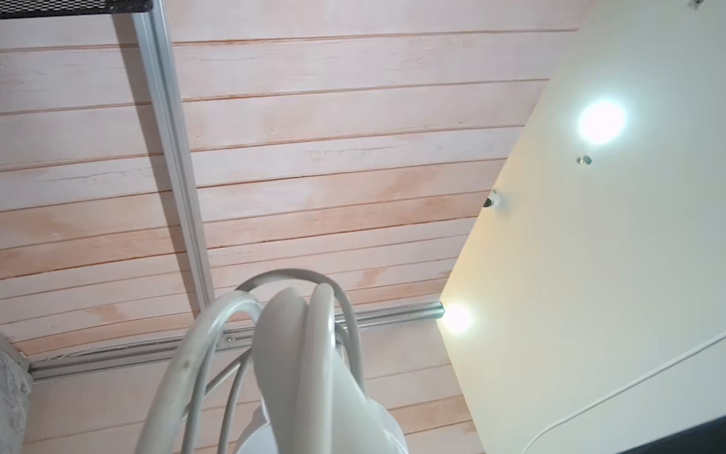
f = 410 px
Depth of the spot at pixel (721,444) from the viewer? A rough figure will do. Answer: 195 cm
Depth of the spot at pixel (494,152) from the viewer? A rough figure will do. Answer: 78 cm
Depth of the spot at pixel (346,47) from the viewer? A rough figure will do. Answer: 55 cm
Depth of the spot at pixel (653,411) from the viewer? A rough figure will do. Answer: 176 cm
